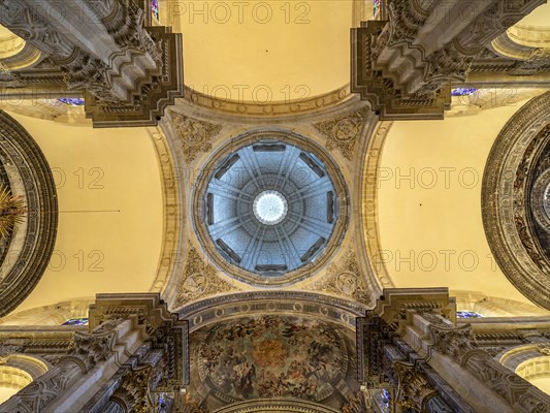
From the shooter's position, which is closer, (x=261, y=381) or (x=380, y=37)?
(x=380, y=37)

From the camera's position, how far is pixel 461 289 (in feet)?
47.4

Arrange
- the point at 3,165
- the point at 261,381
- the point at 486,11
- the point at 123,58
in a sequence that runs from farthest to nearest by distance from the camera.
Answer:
1. the point at 261,381
2. the point at 3,165
3. the point at 123,58
4. the point at 486,11

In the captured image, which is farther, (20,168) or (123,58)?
(20,168)

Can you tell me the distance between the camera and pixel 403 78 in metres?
8.74

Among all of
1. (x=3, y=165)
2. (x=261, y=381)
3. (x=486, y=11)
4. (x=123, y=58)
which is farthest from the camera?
(x=261, y=381)

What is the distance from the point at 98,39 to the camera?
23.4ft

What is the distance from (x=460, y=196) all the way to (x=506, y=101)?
12.8 feet

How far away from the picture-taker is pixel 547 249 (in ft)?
43.1

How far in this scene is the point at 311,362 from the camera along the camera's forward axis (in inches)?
631

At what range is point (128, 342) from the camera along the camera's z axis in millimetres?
9478

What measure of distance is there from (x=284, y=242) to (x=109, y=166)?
30.0 feet

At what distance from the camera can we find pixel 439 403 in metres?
7.62

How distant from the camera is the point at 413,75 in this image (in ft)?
27.7

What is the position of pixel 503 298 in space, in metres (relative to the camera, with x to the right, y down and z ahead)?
(8.19, 3.32, 13.60)

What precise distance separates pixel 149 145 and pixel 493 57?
11039 mm

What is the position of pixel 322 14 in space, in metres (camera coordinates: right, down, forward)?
(1.65, -6.64, 13.06)

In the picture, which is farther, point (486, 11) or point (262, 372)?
point (262, 372)

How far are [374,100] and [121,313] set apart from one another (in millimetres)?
9117

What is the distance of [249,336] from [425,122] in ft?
35.9

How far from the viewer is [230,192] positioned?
18.5 metres

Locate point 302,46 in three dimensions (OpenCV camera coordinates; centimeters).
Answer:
(103, -590, 1392)

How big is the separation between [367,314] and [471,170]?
22.7 feet
